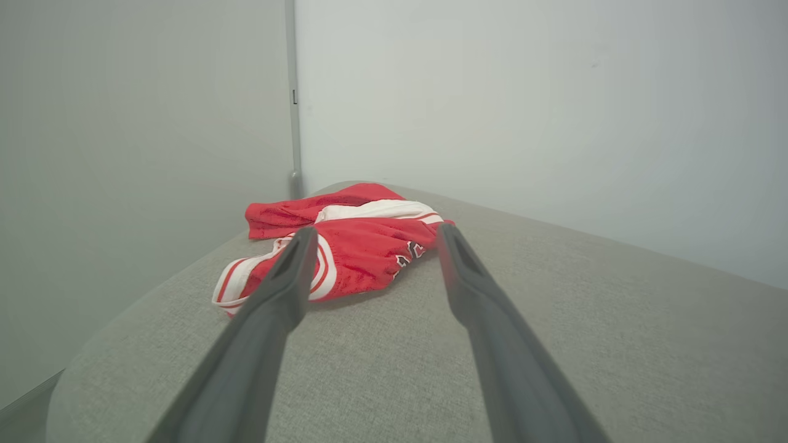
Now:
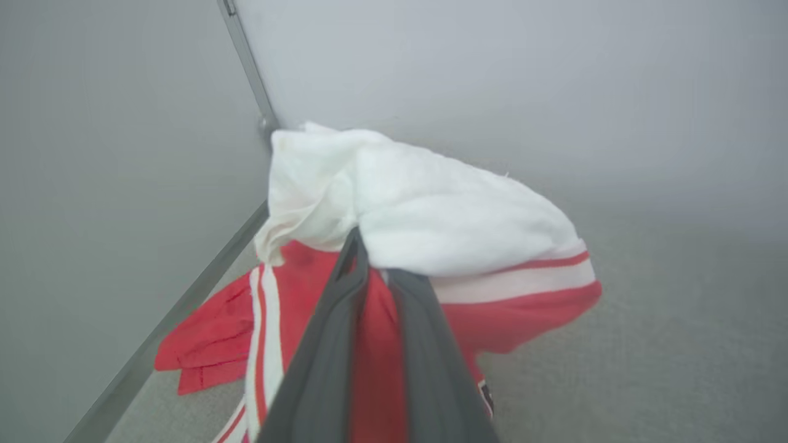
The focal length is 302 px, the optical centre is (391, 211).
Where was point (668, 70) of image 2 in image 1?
[537, 138]
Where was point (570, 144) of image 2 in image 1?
[493, 188]
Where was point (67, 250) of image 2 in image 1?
[133, 207]
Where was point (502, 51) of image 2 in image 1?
[446, 129]
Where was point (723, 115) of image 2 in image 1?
[574, 163]
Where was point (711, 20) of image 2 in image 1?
[552, 110]
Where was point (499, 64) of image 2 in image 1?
[445, 136]
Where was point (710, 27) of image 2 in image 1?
[553, 114]
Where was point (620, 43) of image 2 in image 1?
[509, 124]
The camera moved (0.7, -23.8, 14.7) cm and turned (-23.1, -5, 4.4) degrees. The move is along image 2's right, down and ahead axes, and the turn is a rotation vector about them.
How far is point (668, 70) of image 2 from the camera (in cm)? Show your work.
Match in image 1: (537, 138)
Lens distortion: too large to triangulate
Depth by eye ≈ 33.7 cm
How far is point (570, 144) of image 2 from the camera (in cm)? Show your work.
Match in image 1: (493, 188)
Lens distortion: small
Without the rotation = (493, 188) rotated by (23.1, 5, -4.4) degrees = (532, 40)
Disparity in y = 40 - 144 = -104 px
Pixels from centre = 40 - 211 = -171 px
Depth = (focal length × move down - pixels from centre × move ahead) / disparity = (302 × (-23.8) - (-171) × 14.7) / (-104) = (-7187.6 - (-2513.7)) / (-104) = -4673.9 / (-104) = 44.9 cm
